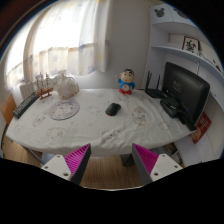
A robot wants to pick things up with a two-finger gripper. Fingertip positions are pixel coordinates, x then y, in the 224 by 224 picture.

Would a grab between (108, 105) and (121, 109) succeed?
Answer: Yes

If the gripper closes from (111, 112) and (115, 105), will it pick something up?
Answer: No

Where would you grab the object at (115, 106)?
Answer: [[106, 107], [119, 111]]

